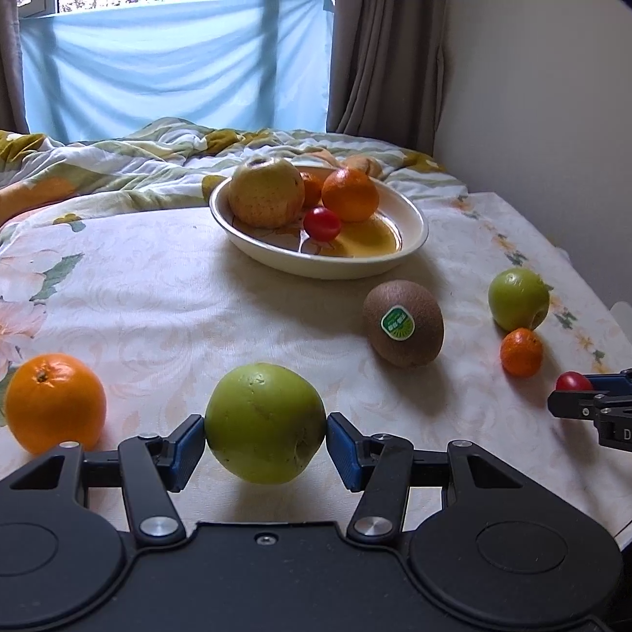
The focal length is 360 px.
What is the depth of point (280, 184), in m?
0.285
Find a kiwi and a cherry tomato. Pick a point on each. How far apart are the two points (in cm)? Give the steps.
Kiwi: pixel (402, 314), depth ≈ 20.2 cm
Cherry tomato: pixel (321, 222), depth ≈ 29.4 cm
Offset across the image ≈ 9.1 cm
Depth offset = 29.4 − 20.2 = 9.2 cm
Distance = √(offset across the image² + depth offset²) = √(9.1² + 9.2²) = 12.9 cm
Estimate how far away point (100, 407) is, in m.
0.170
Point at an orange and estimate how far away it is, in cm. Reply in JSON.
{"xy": [53, 400], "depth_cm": 14.7}
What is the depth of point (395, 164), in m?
0.952
